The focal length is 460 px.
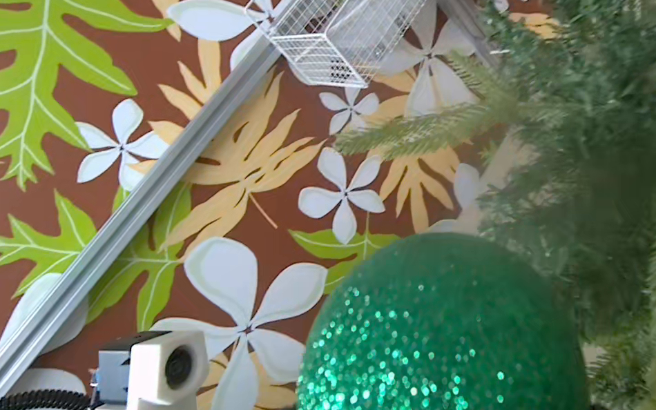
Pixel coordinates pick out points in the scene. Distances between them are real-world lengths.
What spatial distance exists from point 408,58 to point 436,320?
0.745 metres

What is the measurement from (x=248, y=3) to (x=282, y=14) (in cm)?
4.9

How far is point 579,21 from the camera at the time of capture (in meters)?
0.217

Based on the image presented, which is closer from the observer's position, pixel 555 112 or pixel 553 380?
pixel 553 380

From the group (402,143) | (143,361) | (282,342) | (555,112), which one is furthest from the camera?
(282,342)

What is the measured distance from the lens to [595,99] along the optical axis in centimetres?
16.3

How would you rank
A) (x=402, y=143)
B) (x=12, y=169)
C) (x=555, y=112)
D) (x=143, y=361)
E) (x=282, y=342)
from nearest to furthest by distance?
(x=555, y=112), (x=402, y=143), (x=143, y=361), (x=12, y=169), (x=282, y=342)

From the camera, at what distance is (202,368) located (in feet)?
0.994

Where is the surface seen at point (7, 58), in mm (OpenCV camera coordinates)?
(-329, -150, 585)

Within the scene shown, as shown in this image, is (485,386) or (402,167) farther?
(402,167)

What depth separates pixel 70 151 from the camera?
0.618m

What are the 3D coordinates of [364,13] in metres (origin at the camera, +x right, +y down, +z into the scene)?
(0.047, -0.216, 0.553)

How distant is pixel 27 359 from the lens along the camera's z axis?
60.5 centimetres

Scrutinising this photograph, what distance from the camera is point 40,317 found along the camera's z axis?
0.605 metres

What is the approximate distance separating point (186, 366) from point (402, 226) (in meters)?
0.562

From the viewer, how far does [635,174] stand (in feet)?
0.707

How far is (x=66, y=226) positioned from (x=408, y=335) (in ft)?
2.042

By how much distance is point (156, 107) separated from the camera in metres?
0.644

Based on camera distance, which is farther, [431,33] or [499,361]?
[431,33]

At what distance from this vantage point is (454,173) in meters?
0.840

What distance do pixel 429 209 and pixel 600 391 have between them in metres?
0.585

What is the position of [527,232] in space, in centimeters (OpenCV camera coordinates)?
(10.8, 1.4, 23.3)

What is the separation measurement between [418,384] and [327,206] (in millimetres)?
674
